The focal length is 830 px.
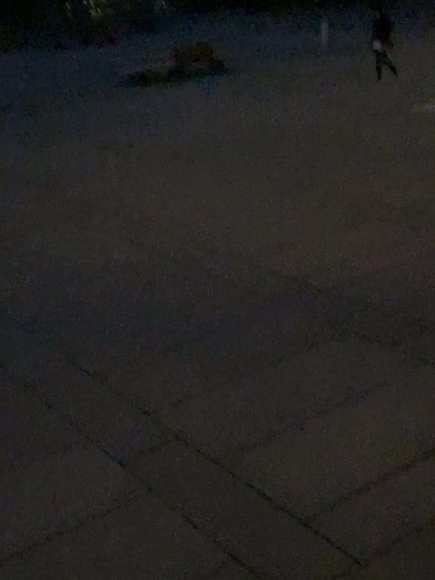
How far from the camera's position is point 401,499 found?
4021mm

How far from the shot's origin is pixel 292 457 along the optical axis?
447cm

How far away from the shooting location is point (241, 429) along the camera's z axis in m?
4.74

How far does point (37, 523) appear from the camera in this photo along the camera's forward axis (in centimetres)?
414

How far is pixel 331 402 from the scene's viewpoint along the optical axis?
16.0 ft

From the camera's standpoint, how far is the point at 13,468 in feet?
15.2

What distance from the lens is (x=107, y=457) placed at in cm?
465
